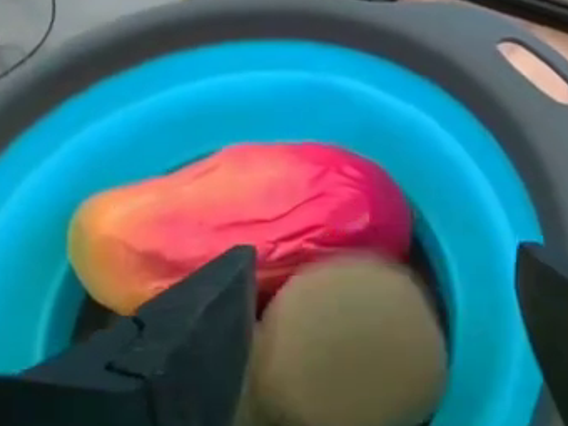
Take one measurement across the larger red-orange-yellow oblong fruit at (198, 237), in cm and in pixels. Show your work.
Real span ≈ 11.0 cm
Opposite edges: (78, 274), (391, 179)
Apparent span = √((391 − 78)² + (274 − 179)²) = 327 px
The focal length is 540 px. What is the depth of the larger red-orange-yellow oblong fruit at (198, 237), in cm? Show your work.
Distance = focal length × real span ÷ apparent span = 540 × 11.0 ÷ 327 = 18.2 cm
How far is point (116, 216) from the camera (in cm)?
17.8
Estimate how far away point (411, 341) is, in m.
0.142
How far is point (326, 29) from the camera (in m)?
0.199
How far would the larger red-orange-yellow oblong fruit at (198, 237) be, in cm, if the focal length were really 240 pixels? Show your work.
Distance = focal length × real span ÷ apparent span = 240 × 11.0 ÷ 327 = 8.1 cm
